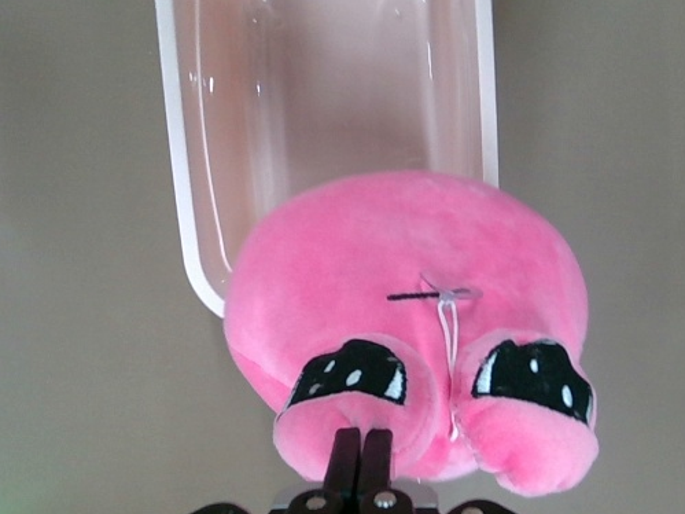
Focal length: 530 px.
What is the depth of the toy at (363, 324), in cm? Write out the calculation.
Actual span ≈ 14.8 cm
Endpoints: (226, 315), (582, 340)
Span in the image = √((582 - 226)² + (340 - 315)²) = 357 px
Depth = focal length × actual span / span in the image = 530 × 14.8 / 357 = 22.0 cm
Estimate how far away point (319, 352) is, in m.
0.203
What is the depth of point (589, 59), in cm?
51.8
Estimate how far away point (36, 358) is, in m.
0.539
